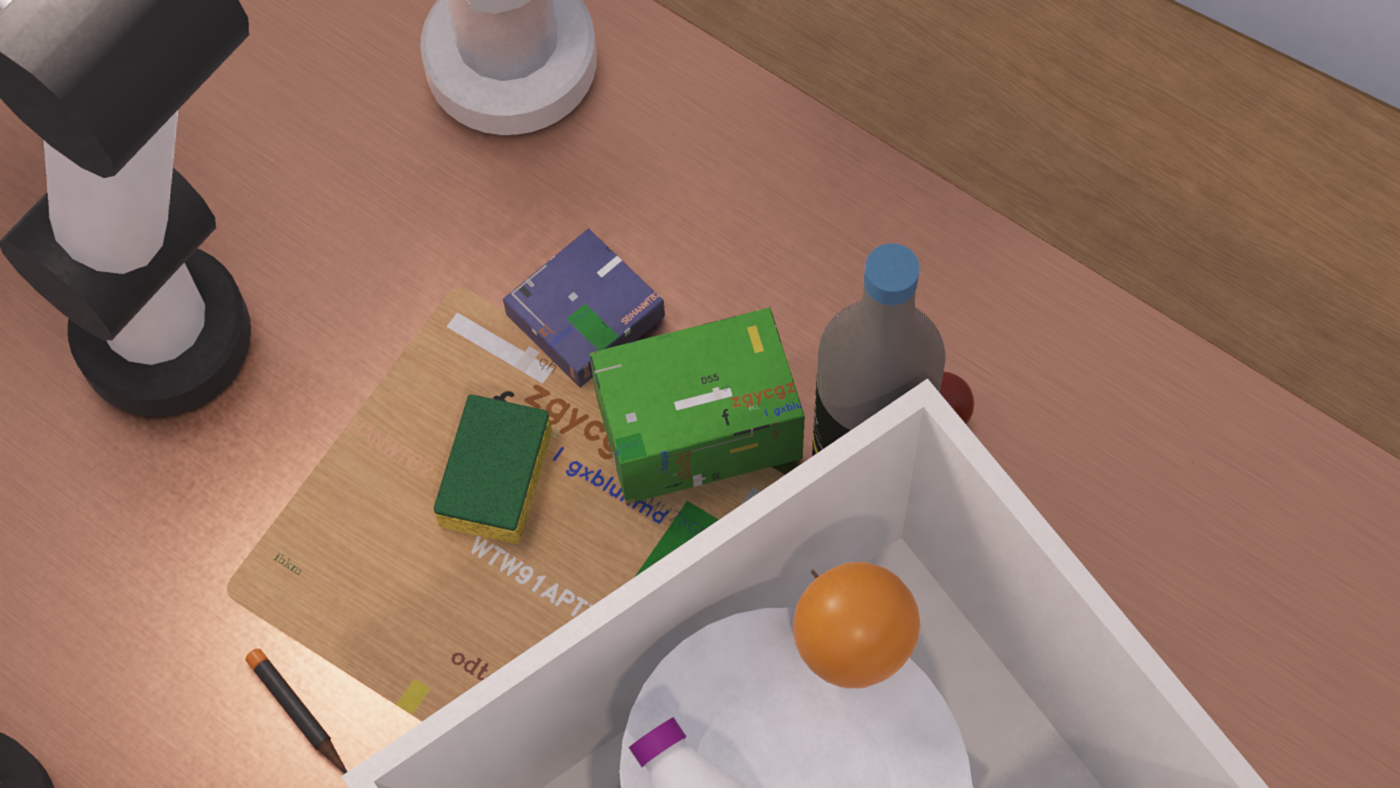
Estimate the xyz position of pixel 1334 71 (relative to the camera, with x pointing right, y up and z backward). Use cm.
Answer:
(69.7, 35.4, -254.1)

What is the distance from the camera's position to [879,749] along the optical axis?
1348mm

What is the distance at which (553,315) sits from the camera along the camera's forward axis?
1.573m

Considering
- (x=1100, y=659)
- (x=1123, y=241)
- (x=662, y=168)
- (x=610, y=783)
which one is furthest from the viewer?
(x=1123, y=241)

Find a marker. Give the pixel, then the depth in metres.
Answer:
(293, 706), 1.481 metres

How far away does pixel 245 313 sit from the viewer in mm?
1585

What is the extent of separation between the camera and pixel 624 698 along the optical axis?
1.422 meters

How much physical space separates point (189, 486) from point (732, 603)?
40.0cm

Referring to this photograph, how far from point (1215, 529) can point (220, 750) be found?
2.181ft

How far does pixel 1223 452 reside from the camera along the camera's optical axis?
61.11 inches

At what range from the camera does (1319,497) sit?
1538 mm

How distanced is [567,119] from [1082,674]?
0.573 m

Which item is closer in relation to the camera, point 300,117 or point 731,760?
point 731,760

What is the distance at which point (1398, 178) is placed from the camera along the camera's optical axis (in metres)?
2.493

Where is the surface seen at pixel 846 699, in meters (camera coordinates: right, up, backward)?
(0.086, -0.179, -1.355)

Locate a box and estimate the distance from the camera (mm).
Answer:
(698, 405), 1493 mm

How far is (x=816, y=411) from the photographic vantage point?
1441 millimetres

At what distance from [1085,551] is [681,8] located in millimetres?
1232

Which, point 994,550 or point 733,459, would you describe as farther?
point 733,459
